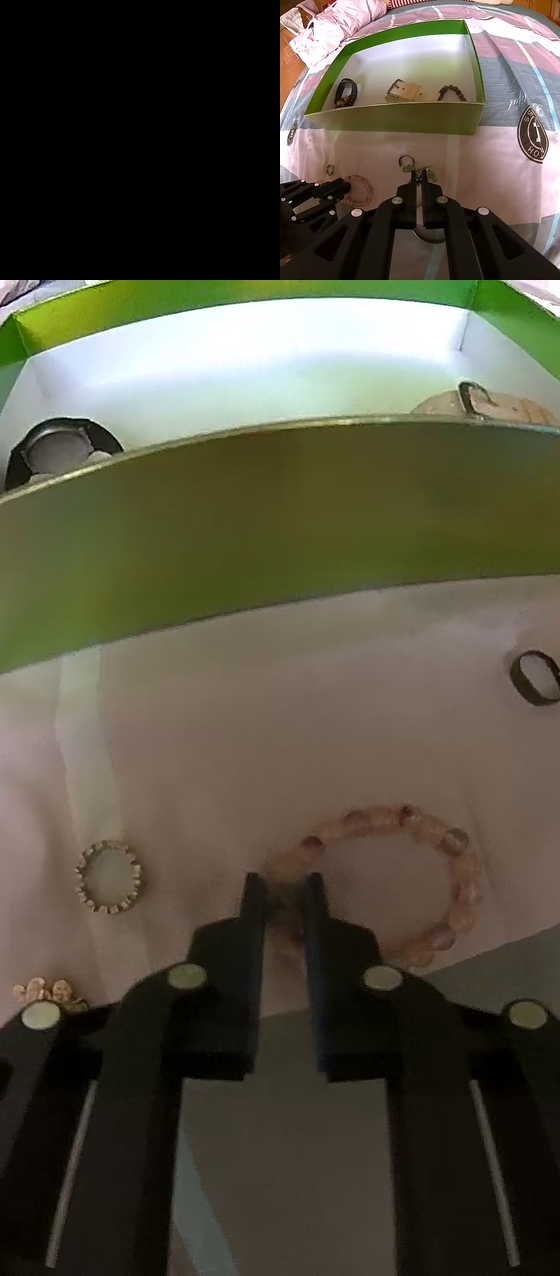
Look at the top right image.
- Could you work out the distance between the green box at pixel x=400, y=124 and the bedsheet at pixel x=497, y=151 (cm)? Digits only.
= 12.6
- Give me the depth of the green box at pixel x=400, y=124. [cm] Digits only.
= 15.8
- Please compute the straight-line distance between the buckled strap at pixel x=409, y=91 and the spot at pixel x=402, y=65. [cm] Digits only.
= 14.4
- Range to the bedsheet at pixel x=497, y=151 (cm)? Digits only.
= 14.6
